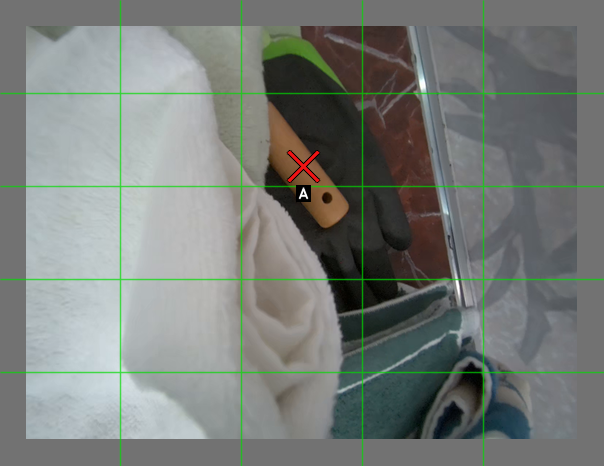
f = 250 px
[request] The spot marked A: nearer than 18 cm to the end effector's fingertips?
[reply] yep
